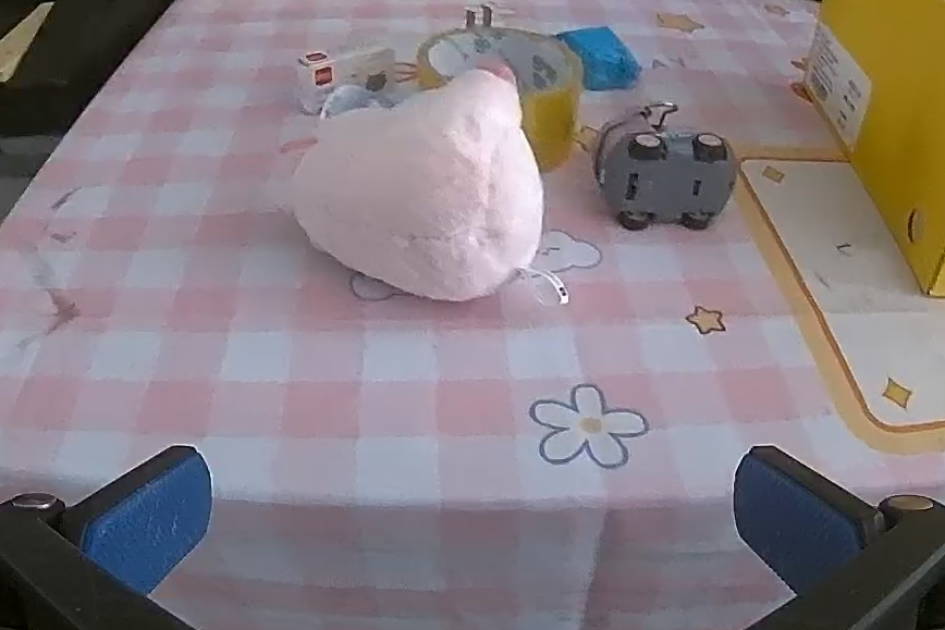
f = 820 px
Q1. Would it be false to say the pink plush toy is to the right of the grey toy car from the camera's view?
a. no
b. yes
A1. b. yes

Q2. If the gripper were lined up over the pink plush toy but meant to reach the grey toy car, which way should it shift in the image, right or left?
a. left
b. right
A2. b. right

